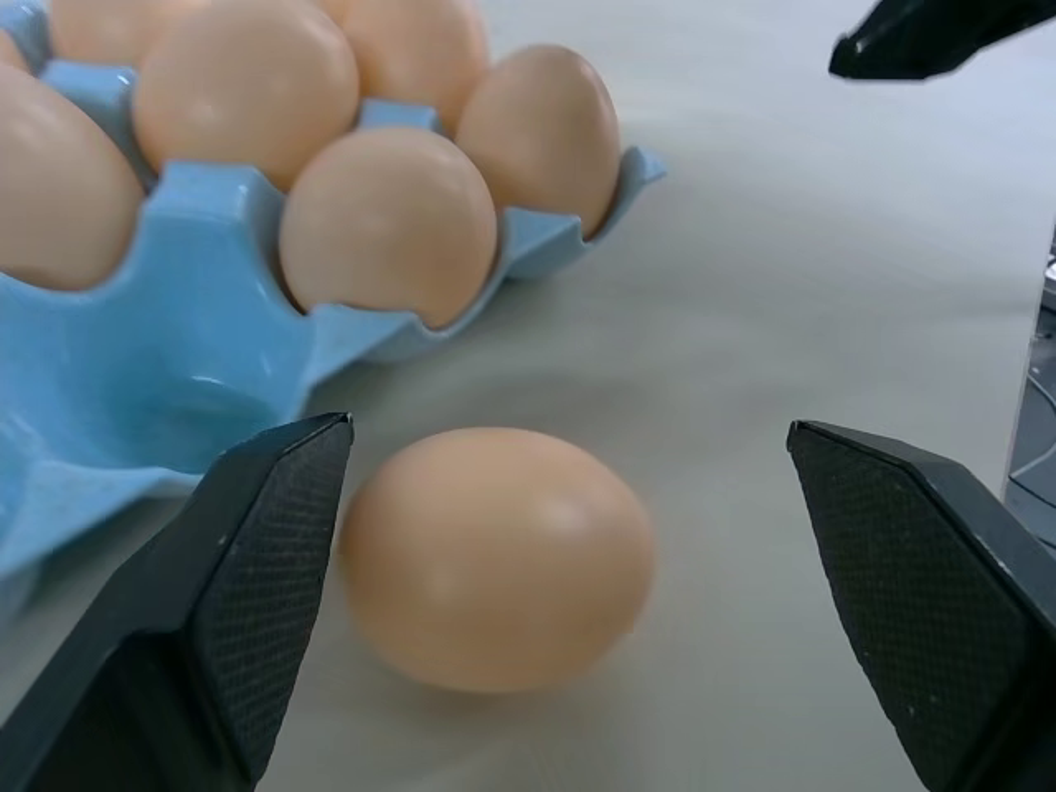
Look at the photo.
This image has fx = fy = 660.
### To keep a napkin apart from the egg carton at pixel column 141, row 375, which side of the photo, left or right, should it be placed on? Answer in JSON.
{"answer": "right"}

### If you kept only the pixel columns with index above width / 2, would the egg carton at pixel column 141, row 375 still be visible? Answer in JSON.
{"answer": "no"}

